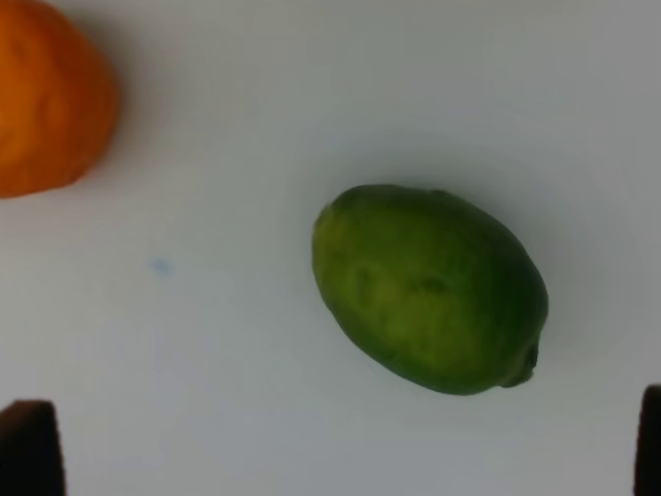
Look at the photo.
What's the z-distance of pixel (447,476) from the camera?
=> 29.5 cm
Based on this photo, what's the distance between pixel (499,109) and pixel (454,492)?
=> 14.9 cm
What's the 3D distance the orange at (18,90) to pixel (654,264)?
=> 23.6 cm
